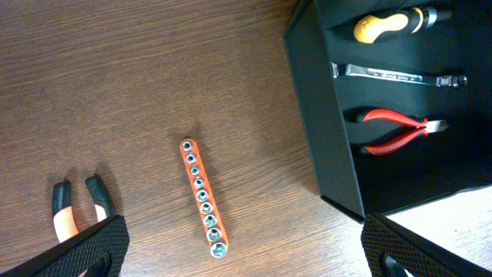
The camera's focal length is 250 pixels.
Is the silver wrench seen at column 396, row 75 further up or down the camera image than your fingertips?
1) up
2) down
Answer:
1
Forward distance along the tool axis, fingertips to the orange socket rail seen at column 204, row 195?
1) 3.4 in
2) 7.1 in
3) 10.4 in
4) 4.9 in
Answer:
4
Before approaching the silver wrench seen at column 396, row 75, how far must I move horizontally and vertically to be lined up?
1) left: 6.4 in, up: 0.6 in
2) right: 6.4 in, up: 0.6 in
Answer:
2
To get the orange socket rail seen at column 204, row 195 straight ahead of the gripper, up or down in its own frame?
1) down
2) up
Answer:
1
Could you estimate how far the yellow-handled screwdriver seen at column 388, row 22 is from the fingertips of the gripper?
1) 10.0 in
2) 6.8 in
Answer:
1
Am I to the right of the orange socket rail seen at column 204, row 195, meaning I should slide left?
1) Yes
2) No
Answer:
1
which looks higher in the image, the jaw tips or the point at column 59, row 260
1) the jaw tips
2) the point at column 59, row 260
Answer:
1
